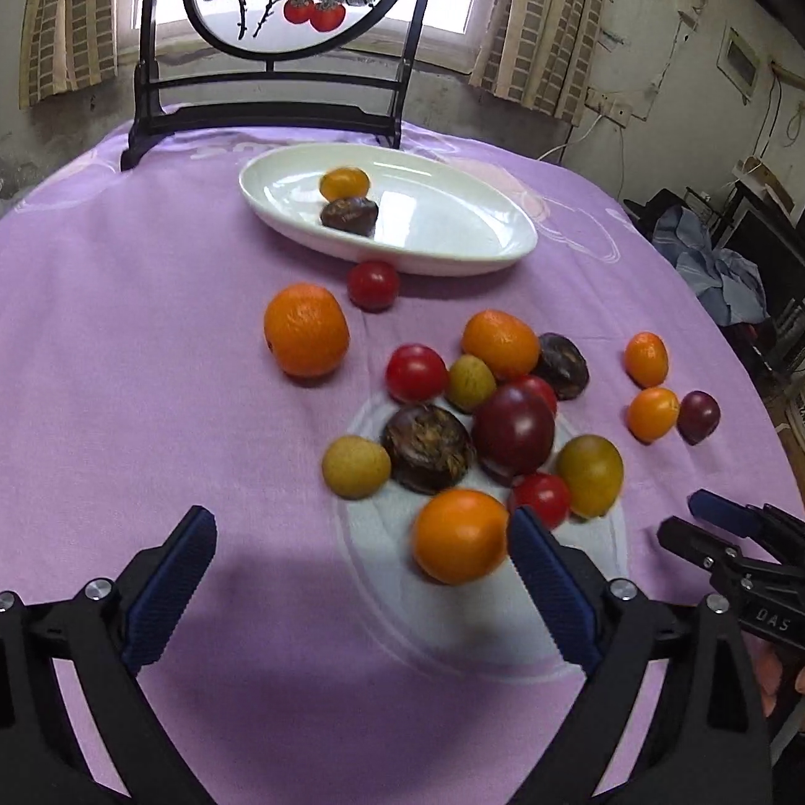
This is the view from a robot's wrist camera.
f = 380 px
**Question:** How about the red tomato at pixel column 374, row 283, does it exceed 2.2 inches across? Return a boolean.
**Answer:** false

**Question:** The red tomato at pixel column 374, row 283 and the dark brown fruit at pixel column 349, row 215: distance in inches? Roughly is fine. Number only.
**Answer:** 3

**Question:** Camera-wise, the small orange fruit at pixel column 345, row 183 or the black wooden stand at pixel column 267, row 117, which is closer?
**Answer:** small orange fruit

